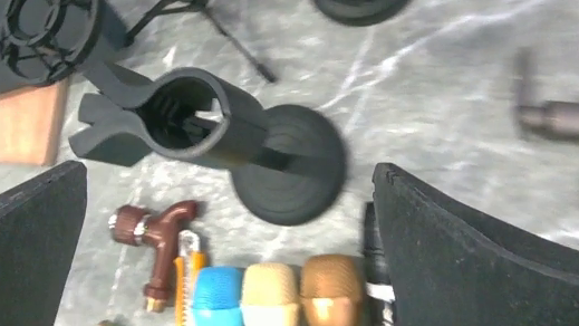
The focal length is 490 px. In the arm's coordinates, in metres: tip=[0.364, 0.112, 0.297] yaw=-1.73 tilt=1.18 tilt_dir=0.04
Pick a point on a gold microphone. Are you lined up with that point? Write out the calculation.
Gold microphone: pixel (330, 293)
Spot straight below the gripper: (389, 214)
Error right in the picture ≈ -0.040 m
Error up in the picture ≈ -0.059 m
Picture right, in the arm's axes = (cos(yaw), sin(yaw)) = (cos(-1.73), sin(-1.73)) = (-0.159, -0.987)
Picture up, in the arm's axes = (-sin(yaw), cos(yaw)) = (0.987, -0.159)
Move = error right × picture right + error up × picture up = -0.040 × (-0.159, -0.987) + (-0.059) × (0.987, -0.159) = (-0.052, 0.049) m
Target = tip + move = (0.364, 0.112) + (-0.052, 0.049) = (0.312, 0.161) m
Distance to move = √((-0.052)² + 0.049²) = 0.071 m
Lined up (within 0.02 m)? 0.071 ≥ 0.02, so no
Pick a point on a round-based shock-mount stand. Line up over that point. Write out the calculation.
Round-based shock-mount stand: pixel (278, 147)
Spot straight below the gripper: (389, 214)
Error right in the picture ≈ -0.090 m
Error up in the picture ≈ 0.060 m
Picture right, in the arm's axes = (cos(yaw), sin(yaw)) = (cos(-1.73), sin(-1.73)) = (-0.159, -0.987)
Picture up, in the arm's axes = (-sin(yaw), cos(yaw)) = (0.987, -0.159)
Move = error right × picture right + error up × picture up = -0.090 × (-0.159, -0.987) + 0.060 × (0.987, -0.159) = (0.074, 0.079) m
Target = tip + move = (0.364, 0.112) + (0.074, 0.079) = (0.438, 0.191) m
Distance to move = √(0.074² + 0.079²) = 0.108 m
Lined up to begin with (within 0.02 m)? 0.108 ≥ 0.02, so no
